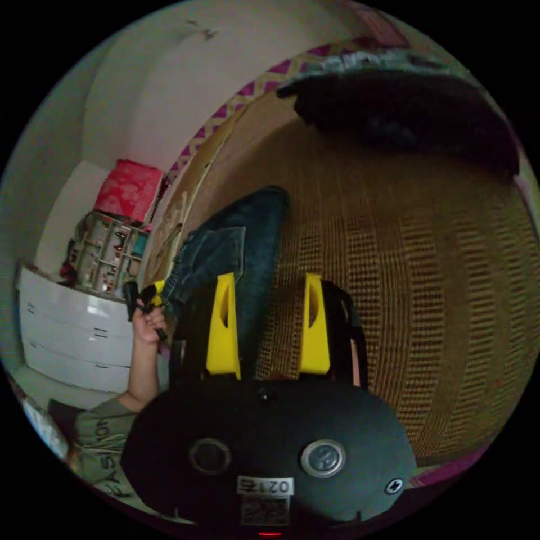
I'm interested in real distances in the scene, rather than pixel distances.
Question: what is distance between pixel 370,145 and pixel 196,224
Answer in a sentence.
Answer: They're about 25.2 inches apart.

Question: If you measured from the camera, would pixel 371,156 or pixel 139,216 be closer? Answer in a sentence.
Answer: Pretty sure it's pixel 371,156.

Question: Range to pixel 196,224? Answer in a sentence.
Answer: Pixel 196,224 sits about 23.8 inches away.

